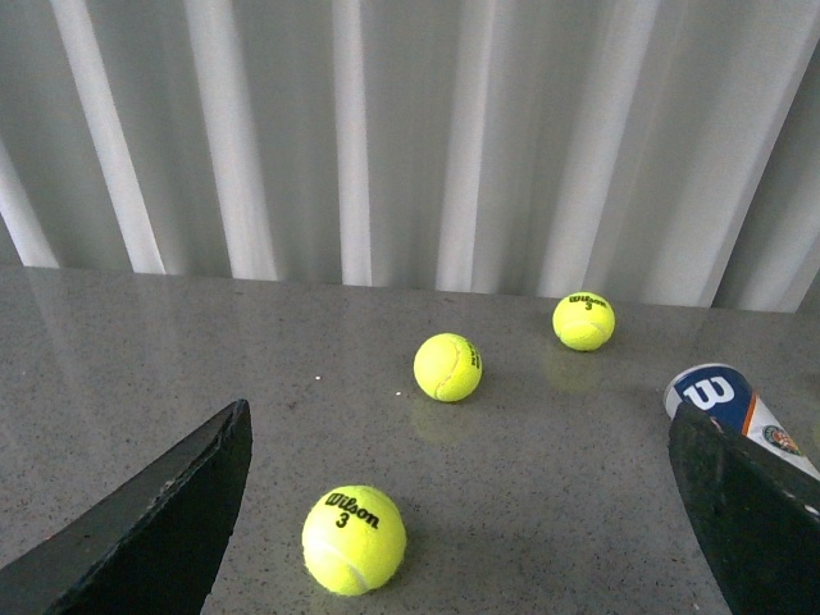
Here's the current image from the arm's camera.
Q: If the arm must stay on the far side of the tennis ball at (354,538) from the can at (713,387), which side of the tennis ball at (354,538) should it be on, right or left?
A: Left.
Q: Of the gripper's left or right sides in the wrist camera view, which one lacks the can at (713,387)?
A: Left.
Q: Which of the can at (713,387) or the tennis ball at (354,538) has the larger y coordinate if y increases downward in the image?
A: The tennis ball.
